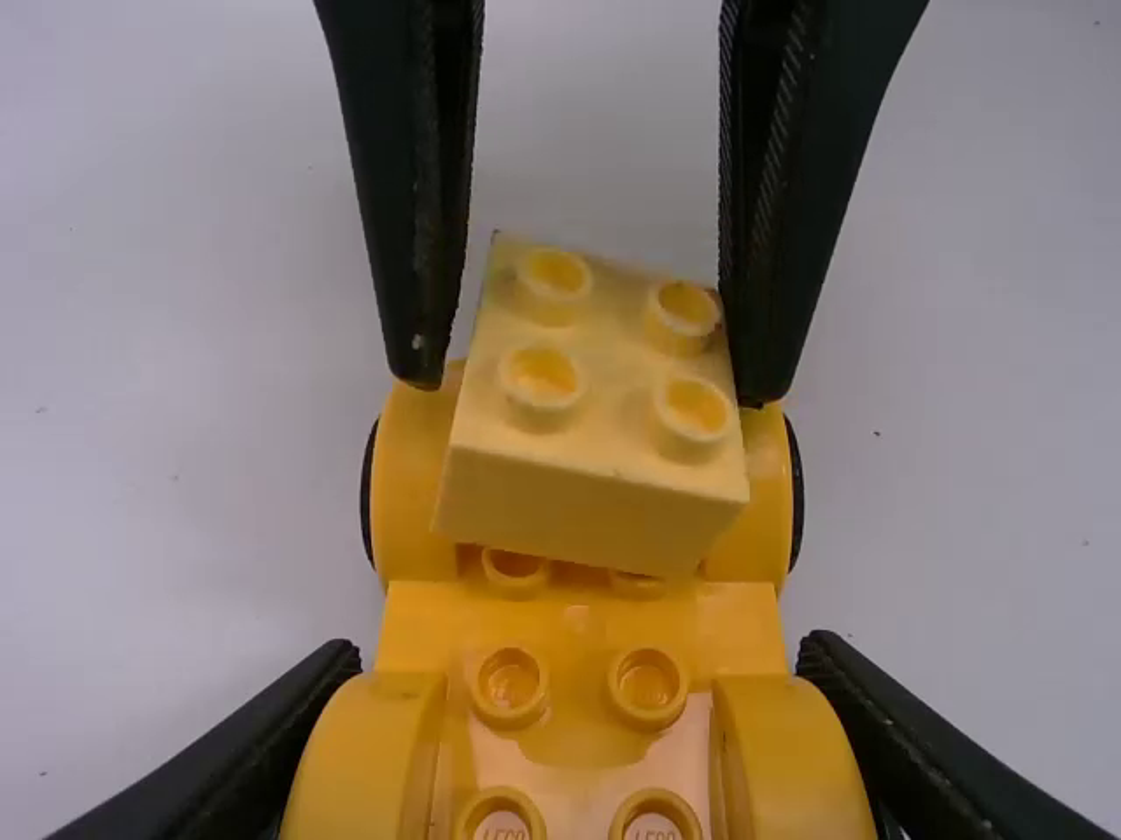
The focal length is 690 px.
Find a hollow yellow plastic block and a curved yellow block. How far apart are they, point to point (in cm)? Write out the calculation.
Hollow yellow plastic block: pixel (598, 441), depth ≈ 7.3 cm
Curved yellow block: pixel (783, 774), depth ≈ 6.8 cm
Offset across the image ≈ 3.8 cm
Depth offset = 7.3 − 6.8 = 0.5 cm
Straight-line distance = √(offset across the image² + depth offset²) = √(3.8² + 0.5²) = 3.8 cm
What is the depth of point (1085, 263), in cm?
16.4
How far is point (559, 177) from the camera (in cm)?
18.5
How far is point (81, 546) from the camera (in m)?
0.116
